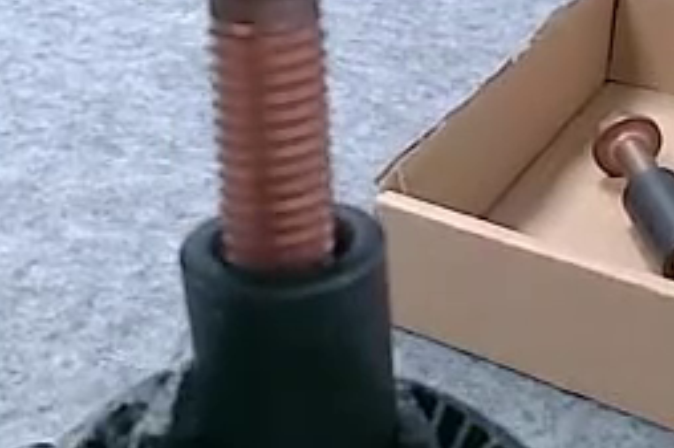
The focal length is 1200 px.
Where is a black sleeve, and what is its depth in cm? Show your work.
Pixel: (293, 406)
Opposite edges: (180, 415), (396, 397)
Span in pixels = √((396 − 180)² + (415 − 397)²) = 217 px
Physical span ≈ 2.2 cm
Depth = focal length × physical span / span in pixels = 1200 × 2.2 / 217 = 12.2 cm
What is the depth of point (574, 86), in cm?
37.5
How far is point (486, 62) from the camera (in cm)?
41.8
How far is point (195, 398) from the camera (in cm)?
12.4
